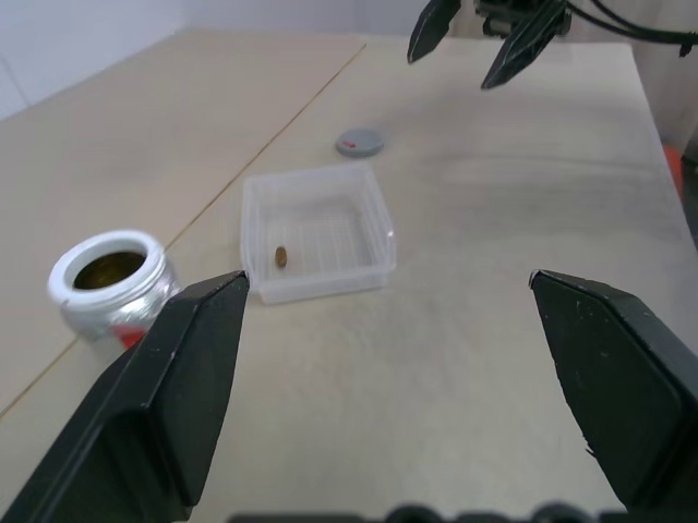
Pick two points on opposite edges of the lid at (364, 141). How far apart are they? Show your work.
Physical size ~ 5.1 cm
Edge pixels: (335, 145), (382, 140)
Apparent size = sqrt((382 - 335)**2 + (145 - 140)**2) = 47 px
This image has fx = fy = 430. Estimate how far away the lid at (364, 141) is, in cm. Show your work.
Distance from the camera = focal length * physical size / apparent size = 430 * 5.1 / 47 = 46.7 cm
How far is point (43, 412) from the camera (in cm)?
24.6
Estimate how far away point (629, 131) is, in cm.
45.3
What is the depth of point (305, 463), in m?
0.22
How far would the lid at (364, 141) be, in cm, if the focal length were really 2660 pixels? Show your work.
Distance from the camera = focal length * physical size / apparent size = 2660 * 5.1 / 47 = 288.6 cm
